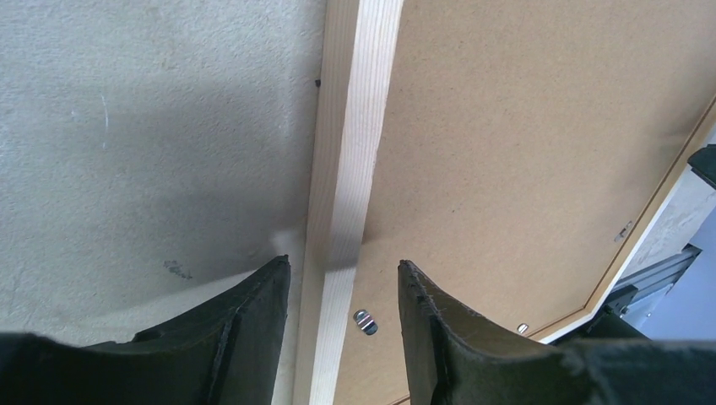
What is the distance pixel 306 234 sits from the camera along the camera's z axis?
0.498 feet

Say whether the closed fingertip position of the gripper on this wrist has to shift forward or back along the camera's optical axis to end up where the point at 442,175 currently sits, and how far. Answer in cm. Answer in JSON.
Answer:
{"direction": "forward", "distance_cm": 2.2}

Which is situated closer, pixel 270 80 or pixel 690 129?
pixel 270 80

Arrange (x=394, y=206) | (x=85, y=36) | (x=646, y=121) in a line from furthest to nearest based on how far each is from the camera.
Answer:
(x=646, y=121)
(x=394, y=206)
(x=85, y=36)

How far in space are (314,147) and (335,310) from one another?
0.074m

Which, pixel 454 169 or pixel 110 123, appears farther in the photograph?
pixel 454 169

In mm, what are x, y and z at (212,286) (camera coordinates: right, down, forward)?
(-60, 32, 143)

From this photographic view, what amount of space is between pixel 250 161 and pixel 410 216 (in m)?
0.081

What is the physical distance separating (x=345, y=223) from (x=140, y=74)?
0.080 meters

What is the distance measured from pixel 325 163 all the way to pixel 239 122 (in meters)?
0.032

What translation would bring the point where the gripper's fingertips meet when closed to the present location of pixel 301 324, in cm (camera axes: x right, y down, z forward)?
(-2.2, 3.2, 2.5)

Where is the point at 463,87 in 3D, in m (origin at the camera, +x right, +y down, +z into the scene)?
(0.041, -0.049, 0.150)

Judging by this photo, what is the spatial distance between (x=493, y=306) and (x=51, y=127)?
272mm

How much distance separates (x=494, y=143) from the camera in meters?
0.177

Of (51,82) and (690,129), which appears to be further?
(690,129)

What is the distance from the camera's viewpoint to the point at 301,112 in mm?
125

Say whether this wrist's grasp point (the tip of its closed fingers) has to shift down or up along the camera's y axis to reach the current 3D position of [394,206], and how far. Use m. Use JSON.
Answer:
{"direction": "up", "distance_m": 0.024}

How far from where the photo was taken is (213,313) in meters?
0.087

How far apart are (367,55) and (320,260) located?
80 millimetres

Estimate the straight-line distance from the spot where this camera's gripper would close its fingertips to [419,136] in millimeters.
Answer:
62

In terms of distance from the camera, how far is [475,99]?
0.157m

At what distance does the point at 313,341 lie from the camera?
167mm

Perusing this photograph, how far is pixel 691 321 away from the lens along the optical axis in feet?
1.971

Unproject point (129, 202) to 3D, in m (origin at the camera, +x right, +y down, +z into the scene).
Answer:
(-0.073, -0.001, 0.111)

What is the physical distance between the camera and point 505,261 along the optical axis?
0.809 ft

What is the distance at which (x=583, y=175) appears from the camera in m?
0.240

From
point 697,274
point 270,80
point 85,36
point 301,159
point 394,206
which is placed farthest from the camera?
point 697,274
